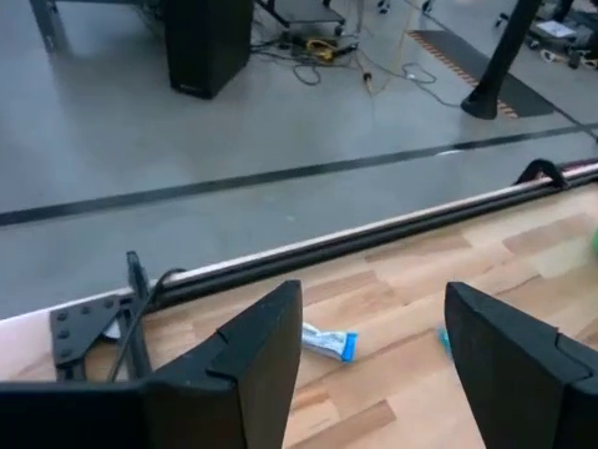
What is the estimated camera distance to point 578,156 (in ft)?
8.091

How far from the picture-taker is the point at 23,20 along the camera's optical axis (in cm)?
271.4

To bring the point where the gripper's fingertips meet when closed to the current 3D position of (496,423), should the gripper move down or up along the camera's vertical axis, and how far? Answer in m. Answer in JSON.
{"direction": "down", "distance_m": 0.019}

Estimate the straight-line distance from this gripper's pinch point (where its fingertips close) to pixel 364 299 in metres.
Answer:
0.394

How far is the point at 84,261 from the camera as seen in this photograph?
1.504 m

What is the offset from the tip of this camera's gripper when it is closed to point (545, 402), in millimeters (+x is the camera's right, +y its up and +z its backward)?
(18, -8, 48)

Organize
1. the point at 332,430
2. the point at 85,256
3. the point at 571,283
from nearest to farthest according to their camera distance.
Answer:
the point at 332,430 → the point at 571,283 → the point at 85,256

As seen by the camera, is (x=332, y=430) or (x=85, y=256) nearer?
(x=332, y=430)

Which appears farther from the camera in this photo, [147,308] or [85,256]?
[85,256]

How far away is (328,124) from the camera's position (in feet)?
7.717

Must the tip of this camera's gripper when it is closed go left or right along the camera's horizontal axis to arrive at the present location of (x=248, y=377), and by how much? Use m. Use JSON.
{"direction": "left", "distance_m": 0.029}

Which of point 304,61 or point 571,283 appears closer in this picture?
point 571,283

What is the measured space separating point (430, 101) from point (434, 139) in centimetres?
48.0

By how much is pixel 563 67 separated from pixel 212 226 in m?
3.732

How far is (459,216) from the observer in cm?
60.8

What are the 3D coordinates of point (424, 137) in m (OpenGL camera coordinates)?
(0.761, 0.525, -2.387)

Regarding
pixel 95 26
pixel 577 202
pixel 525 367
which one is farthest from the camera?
pixel 95 26

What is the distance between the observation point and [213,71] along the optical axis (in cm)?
230.8

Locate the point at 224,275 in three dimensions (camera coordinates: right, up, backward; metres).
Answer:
(-0.085, -0.059, -0.481)

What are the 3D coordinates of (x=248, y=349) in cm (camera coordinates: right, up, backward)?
(-0.8, -2.1, -6.9)

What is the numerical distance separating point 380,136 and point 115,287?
160.0 centimetres

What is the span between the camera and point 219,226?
1.691 metres

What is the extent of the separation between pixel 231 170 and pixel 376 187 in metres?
0.711

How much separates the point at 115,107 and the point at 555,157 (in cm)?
259.5

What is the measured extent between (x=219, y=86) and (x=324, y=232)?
4.078 feet

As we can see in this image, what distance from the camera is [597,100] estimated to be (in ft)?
10.459

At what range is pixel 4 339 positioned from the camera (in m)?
0.412
